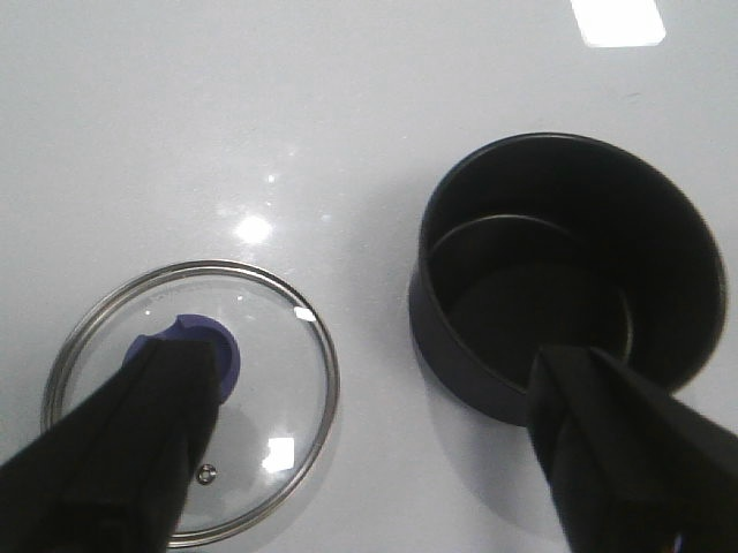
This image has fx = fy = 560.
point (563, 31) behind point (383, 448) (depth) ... 16.9 cm.
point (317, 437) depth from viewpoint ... 34.0 cm.
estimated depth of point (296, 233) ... 40.4 cm.
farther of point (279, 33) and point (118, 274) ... Point (279, 33).
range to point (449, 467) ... 34.2 cm.
